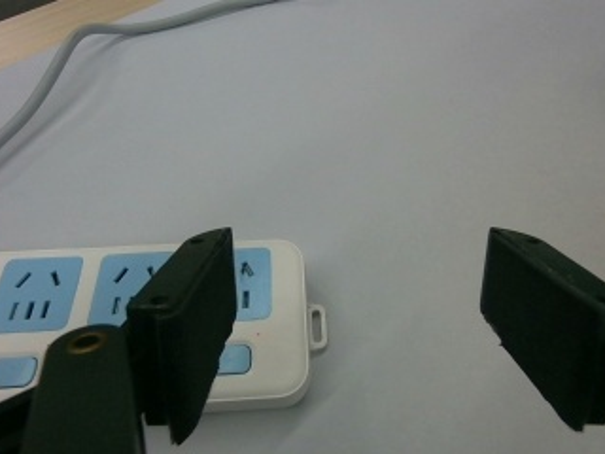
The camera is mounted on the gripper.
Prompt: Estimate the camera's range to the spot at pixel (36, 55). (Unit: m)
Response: 0.318

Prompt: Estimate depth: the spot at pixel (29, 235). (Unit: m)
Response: 0.233

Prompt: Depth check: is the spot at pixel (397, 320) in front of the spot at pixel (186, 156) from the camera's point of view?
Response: Yes

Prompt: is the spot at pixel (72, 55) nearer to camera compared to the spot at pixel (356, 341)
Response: No

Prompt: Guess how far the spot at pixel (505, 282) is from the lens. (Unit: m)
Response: 0.088

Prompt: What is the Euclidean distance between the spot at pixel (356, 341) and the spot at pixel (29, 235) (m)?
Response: 0.188

